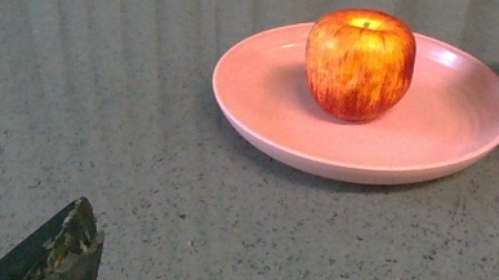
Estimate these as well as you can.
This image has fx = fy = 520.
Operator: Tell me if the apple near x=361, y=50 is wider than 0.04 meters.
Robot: yes
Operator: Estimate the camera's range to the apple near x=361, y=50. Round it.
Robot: 30 centimeters
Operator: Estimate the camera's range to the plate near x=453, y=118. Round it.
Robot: 34 centimeters
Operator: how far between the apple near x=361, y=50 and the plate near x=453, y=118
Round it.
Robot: 9 centimeters
